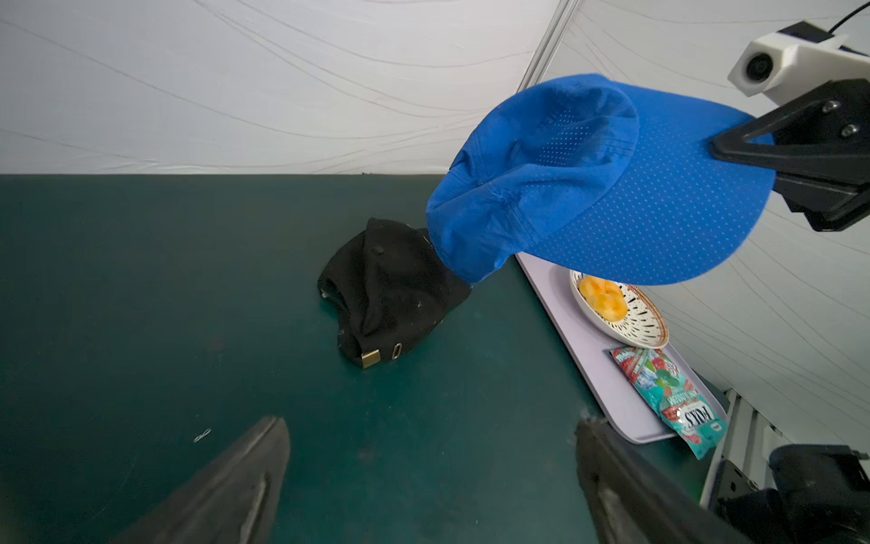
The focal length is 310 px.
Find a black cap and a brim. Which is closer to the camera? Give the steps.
Black cap: at (391, 288), depth ≈ 37.2 cm
Brim: at (678, 214), depth ≈ 19.0 cm
Comparison: 19.0 < 37.2
Answer: brim
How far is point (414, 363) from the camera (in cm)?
37.8
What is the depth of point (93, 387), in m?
0.252
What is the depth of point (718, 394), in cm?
55.7
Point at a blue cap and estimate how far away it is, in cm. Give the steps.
Location: (587, 180)
Edges: (600, 276), (602, 76)
Size in pixels = √((602 − 600)² + (276 − 76)²) = 200 px
True size ≈ 13.9 cm
Depth = focal length × true size ÷ size in pixels = 310 × 13.9 ÷ 200 = 21.5 cm
